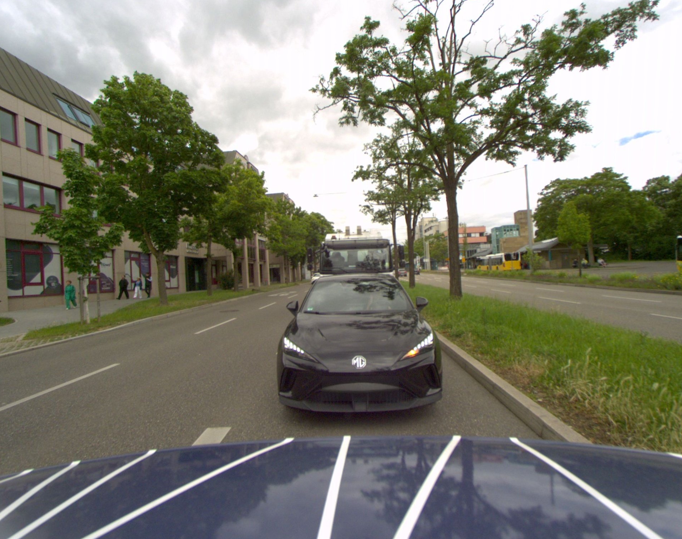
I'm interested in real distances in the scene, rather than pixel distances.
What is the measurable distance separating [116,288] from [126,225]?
339 inches

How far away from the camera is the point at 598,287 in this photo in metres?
19.6

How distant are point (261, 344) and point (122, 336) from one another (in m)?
5.03

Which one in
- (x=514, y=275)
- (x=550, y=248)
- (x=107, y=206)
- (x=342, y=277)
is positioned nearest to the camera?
(x=342, y=277)

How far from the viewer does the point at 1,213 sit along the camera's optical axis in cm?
1622

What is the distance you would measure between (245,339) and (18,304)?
1647 cm

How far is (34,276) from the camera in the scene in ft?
58.8

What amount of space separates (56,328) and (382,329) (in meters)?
12.9

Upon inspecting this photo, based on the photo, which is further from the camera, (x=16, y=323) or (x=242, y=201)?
(x=242, y=201)

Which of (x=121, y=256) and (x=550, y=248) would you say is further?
(x=550, y=248)

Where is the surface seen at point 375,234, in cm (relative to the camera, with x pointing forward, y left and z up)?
(1190, -128, 127)

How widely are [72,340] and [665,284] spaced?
24481mm

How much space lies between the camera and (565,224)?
2368cm

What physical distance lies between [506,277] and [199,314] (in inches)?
1189

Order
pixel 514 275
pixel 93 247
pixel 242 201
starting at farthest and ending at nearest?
pixel 514 275, pixel 242 201, pixel 93 247

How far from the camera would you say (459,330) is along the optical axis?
23.5 ft

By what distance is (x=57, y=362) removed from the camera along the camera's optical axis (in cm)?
694

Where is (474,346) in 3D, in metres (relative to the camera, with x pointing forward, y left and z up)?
(5.89, -2.46, -1.42)

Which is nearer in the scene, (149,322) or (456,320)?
(456,320)

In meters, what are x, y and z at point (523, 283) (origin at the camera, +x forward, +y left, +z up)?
(27.57, -15.74, -1.19)

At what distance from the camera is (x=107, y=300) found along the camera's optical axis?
22502 mm

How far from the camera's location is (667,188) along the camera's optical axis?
52935 millimetres

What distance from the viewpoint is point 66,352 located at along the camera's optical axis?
25.8 feet
